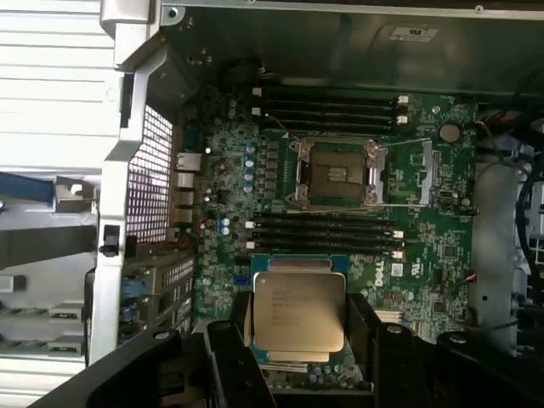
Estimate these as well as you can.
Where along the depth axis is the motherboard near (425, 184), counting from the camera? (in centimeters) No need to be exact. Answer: About 30 cm
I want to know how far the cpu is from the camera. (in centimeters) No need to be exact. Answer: About 14 cm
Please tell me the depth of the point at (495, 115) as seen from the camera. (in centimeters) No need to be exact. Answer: About 34 cm
